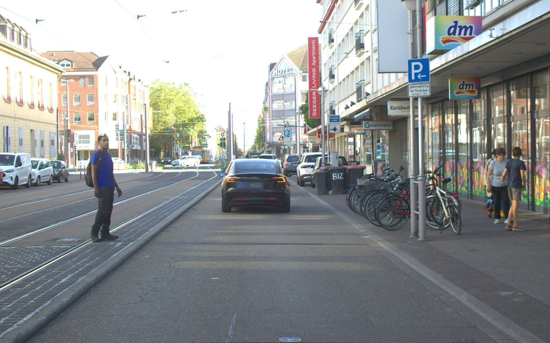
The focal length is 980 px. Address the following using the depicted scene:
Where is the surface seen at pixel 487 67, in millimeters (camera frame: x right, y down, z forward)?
(5036, -2354, 23017)

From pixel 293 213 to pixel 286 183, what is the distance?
3.28 feet

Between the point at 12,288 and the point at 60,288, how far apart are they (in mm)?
616

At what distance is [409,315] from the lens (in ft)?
32.1

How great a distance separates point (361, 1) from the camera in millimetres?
64652

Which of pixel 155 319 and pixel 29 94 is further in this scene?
pixel 29 94

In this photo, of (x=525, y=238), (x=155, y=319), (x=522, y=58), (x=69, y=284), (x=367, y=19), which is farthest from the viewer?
(x=367, y=19)

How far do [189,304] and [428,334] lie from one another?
8.96 ft

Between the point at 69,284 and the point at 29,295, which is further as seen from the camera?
the point at 69,284

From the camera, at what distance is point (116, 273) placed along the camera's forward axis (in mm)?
12438

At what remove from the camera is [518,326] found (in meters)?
8.97

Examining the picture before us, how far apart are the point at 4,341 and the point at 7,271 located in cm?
521

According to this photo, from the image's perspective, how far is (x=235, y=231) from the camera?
20.3 meters

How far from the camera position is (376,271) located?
13502 mm

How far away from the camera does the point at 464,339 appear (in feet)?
27.8

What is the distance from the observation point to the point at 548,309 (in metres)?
9.89

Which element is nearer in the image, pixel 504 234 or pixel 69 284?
pixel 69 284

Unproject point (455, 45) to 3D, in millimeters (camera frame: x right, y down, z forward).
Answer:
(4580, -3058, 24640)

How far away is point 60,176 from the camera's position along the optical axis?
60.2m

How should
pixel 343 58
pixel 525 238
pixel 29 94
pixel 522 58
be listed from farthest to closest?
pixel 343 58 > pixel 29 94 > pixel 522 58 > pixel 525 238

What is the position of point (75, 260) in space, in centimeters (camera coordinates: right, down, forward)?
(-284, 133, 1410)

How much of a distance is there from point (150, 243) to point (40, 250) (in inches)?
74.8

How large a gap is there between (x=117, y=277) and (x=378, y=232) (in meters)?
8.44
